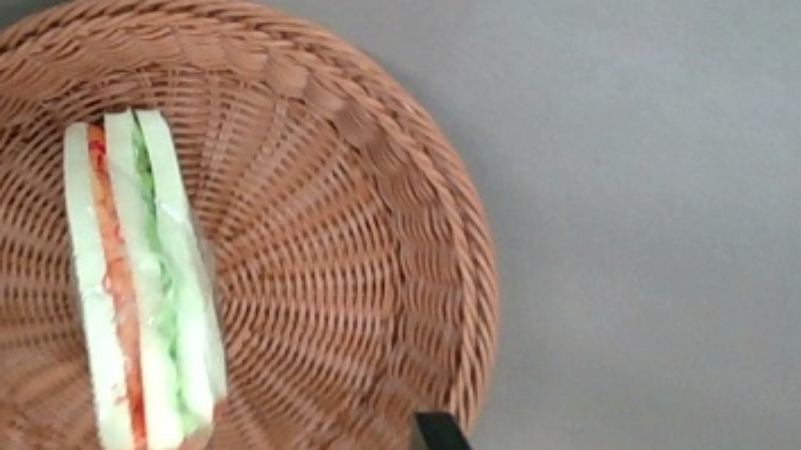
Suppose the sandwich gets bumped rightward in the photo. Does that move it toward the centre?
yes

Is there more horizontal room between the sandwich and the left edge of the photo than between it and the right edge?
no

